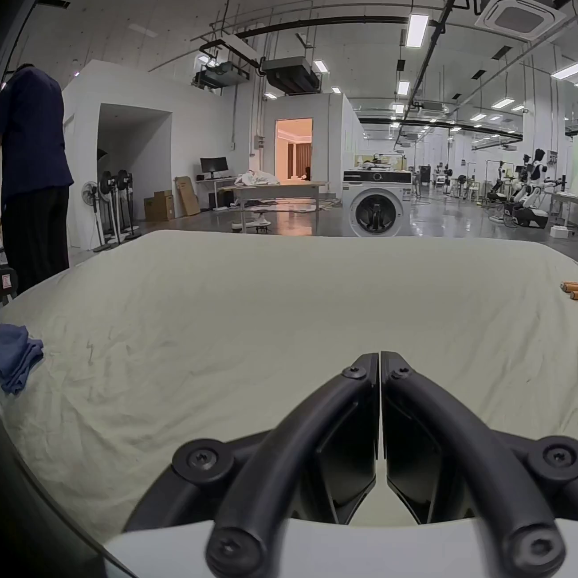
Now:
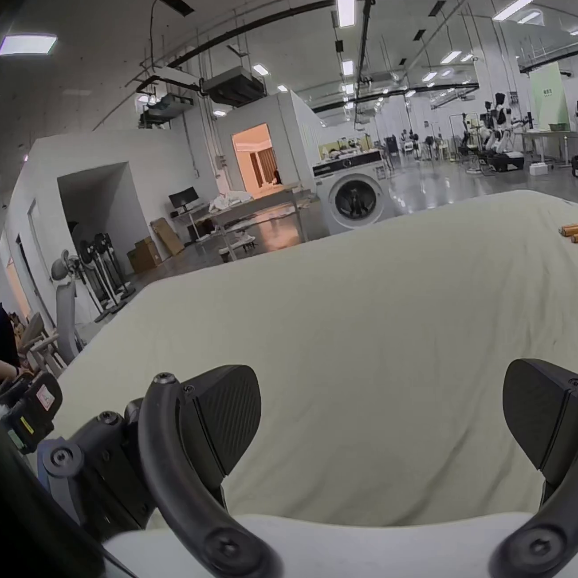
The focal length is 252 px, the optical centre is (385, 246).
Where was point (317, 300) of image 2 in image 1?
[312, 285]
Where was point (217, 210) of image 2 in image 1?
[243, 184]
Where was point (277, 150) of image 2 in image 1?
[315, 147]
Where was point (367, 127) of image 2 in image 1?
[406, 151]
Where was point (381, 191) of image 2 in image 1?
[402, 213]
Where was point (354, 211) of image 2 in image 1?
[371, 225]
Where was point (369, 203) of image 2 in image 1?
[387, 221]
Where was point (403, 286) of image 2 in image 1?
[397, 295]
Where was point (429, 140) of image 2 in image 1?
[462, 179]
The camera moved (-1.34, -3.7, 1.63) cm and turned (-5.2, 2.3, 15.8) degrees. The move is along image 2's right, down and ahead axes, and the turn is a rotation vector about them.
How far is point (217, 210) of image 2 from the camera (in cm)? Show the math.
Match in image 1: (243, 184)
Lens distortion: too large to triangulate
Estimated depth ~ 192.3 cm
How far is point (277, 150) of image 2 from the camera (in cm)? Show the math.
Match in image 1: (315, 147)
Lens distortion: too large to triangulate
Estimated depth ~ 626.4 cm
